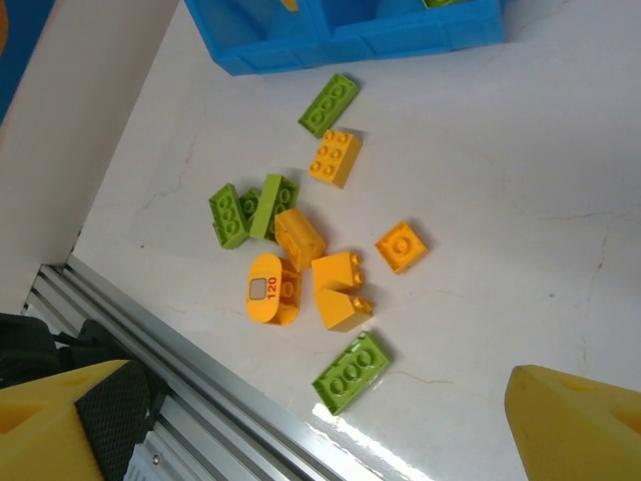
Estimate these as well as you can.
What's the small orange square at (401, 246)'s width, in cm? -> Something like 3.3 centimetres.
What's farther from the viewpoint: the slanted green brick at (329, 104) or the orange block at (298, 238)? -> The slanted green brick is more distant.
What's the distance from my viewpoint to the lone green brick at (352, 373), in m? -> About 0.312 metres.
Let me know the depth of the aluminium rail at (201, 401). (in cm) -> 40.3 centimetres from the camera.
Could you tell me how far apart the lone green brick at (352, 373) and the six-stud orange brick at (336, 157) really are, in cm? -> About 18.5 centimetres, straight-line.
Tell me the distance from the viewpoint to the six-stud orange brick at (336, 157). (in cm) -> Roughly 35.5 centimetres from the viewpoint.
